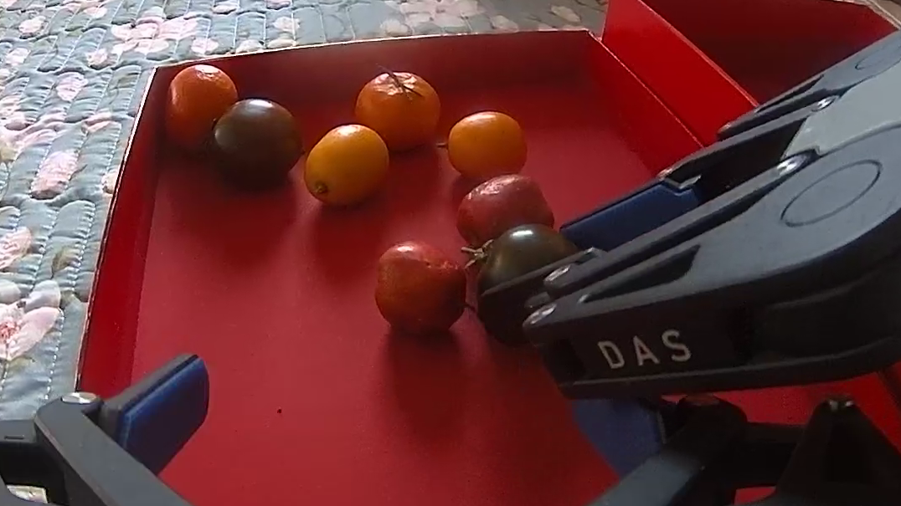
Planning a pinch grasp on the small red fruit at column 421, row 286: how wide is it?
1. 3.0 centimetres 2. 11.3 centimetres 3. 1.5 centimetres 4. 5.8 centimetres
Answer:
1
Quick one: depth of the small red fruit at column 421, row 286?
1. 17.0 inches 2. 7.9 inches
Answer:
2
